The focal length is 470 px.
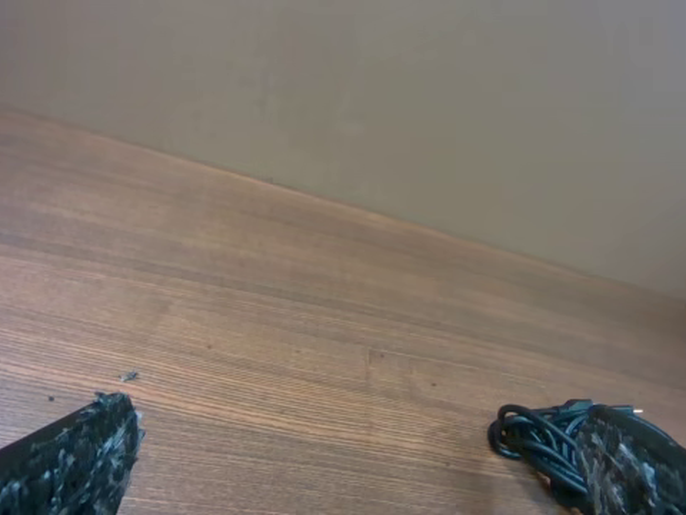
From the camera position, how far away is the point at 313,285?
44.3 cm

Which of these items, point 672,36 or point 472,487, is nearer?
point 472,487

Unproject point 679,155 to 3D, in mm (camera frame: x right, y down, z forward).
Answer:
(449, -136, 591)

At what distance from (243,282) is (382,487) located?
0.692 feet

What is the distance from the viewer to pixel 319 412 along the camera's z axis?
31.7 centimetres

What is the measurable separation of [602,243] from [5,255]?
70.5cm

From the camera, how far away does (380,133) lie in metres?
0.59

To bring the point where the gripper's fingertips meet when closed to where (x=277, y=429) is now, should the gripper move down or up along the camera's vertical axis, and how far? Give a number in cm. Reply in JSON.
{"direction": "down", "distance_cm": 7.6}

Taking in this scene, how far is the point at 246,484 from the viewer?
0.26 meters

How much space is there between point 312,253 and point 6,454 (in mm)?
425

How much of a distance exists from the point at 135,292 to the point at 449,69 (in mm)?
422

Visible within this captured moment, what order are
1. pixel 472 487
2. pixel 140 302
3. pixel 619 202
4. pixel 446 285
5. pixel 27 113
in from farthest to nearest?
pixel 619 202 → pixel 27 113 → pixel 446 285 → pixel 140 302 → pixel 472 487

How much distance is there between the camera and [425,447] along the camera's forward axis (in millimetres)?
317

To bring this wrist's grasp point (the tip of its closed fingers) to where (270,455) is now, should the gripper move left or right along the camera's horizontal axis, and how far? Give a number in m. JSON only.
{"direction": "left", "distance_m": 0.047}

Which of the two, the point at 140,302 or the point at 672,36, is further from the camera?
the point at 672,36

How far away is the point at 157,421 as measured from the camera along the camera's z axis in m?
0.28

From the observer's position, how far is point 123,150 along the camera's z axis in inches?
22.17

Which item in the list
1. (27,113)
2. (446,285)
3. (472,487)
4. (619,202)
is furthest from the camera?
(619,202)

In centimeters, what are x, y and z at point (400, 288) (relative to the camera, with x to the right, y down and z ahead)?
(6.1, 3.2, 48.8)

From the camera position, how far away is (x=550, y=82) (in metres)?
0.55

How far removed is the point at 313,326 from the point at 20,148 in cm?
37.3

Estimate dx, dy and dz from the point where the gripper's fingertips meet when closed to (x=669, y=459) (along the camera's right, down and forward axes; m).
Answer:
(0.046, -0.003, -0.027)

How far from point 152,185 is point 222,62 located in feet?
0.55

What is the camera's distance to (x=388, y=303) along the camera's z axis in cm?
45.4

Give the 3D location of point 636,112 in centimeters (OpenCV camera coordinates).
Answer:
(37.2, -18.4, 56.5)

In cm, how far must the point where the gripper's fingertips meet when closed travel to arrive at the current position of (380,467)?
22.3
